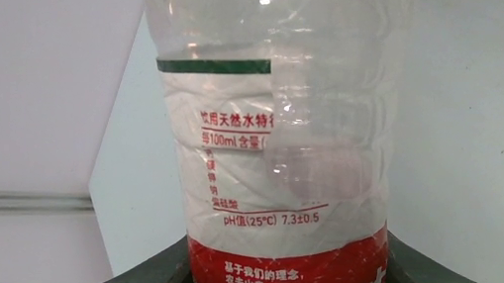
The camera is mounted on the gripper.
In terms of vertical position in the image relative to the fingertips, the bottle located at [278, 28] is further up.
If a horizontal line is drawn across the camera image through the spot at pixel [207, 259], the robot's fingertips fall above it.
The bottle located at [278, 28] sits 9 cm from the gripper's fingertips.
